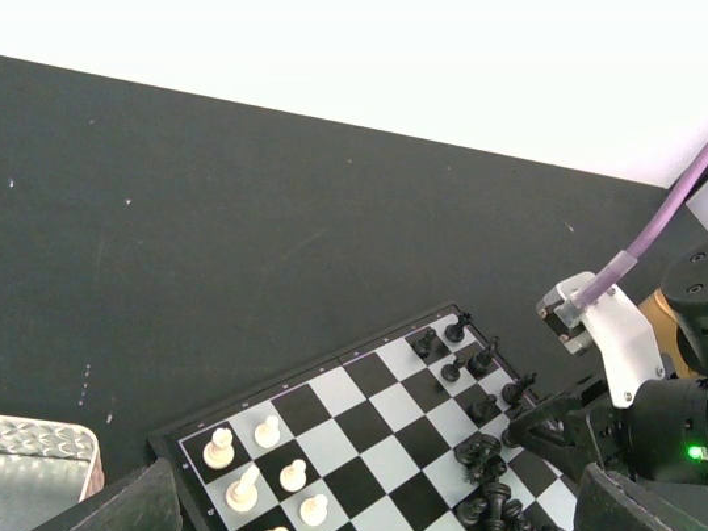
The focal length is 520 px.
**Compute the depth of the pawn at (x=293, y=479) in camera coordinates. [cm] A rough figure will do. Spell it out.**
thirty-one centimetres

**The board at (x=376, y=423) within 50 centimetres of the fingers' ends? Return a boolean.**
true

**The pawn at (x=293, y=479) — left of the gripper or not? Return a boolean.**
true

